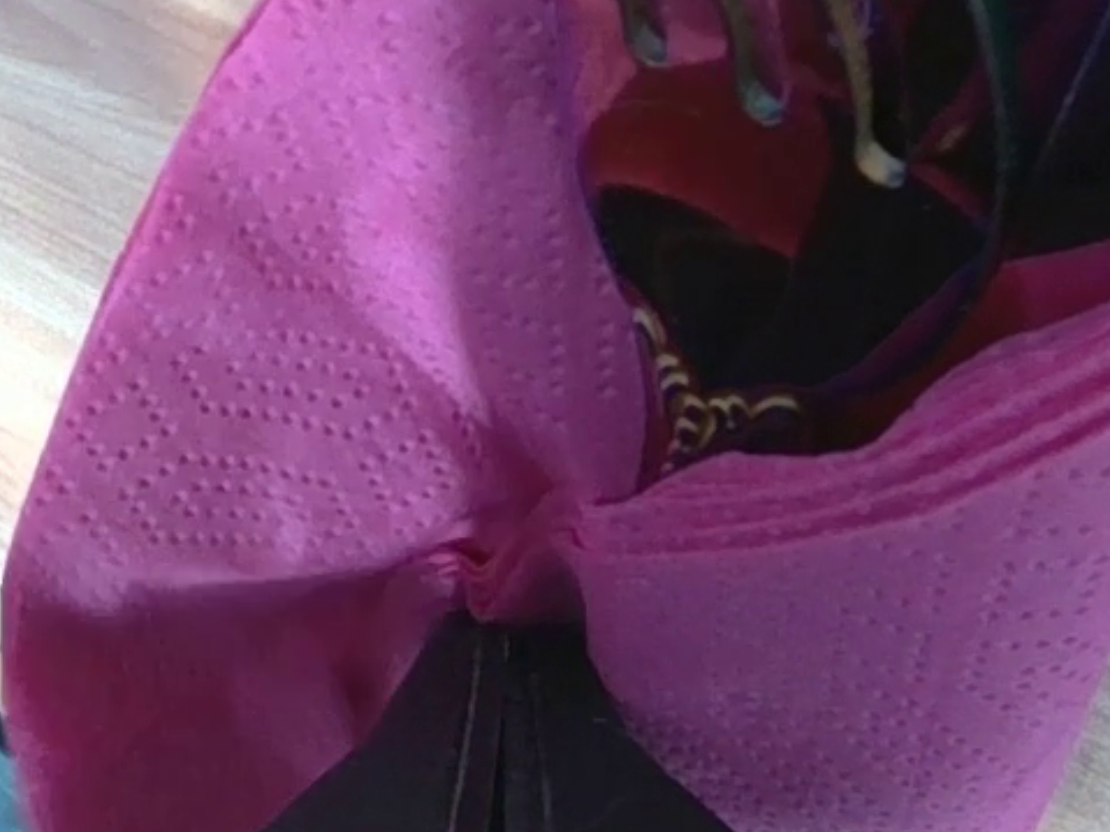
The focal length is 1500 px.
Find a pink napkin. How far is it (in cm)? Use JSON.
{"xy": [339, 464], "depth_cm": 11.7}
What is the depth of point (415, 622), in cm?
13.0
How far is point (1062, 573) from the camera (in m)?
0.088
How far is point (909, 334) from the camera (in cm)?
8.4
